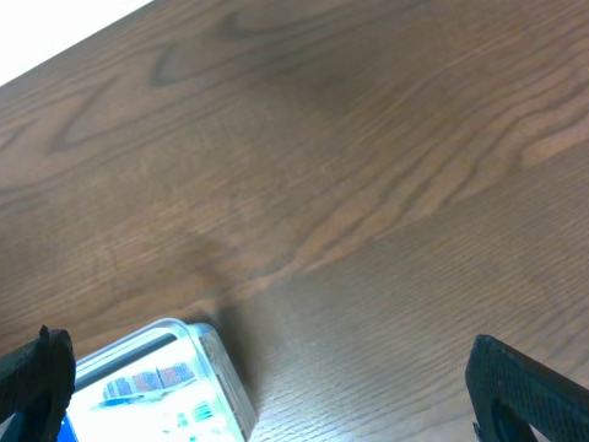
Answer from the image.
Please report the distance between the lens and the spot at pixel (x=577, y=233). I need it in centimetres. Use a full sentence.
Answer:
Measured from the camera, the spot at pixel (x=577, y=233) is 36.0 centimetres away.
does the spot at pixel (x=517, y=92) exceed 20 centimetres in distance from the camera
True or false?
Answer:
True
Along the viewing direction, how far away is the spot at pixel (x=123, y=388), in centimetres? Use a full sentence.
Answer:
The distance from the camera to the spot at pixel (x=123, y=388) is 34.7 centimetres.
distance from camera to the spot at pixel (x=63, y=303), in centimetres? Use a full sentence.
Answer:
The spot at pixel (x=63, y=303) sits 39.8 centimetres from the camera.
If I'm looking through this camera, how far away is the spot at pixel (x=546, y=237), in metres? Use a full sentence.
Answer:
From the lens, the spot at pixel (x=546, y=237) is about 0.362 metres away.
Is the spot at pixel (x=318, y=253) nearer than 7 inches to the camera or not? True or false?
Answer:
False
